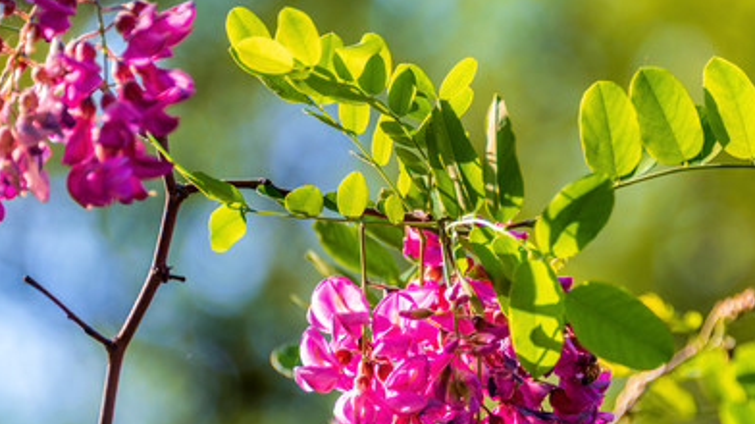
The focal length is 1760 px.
Estimate how far from the lens the green leaflet at (501, 164) is. (in millimetres) Digits only.
530
Estimate how far the green leaflet at (501, 164) lies from the oval leaf at (536, 317) in the physical scene. (in millimetres) Digits only.
68
What's the straight distance from the spot at (468, 168) over to the spot at (311, 197), in millimetres? Digits only.
47
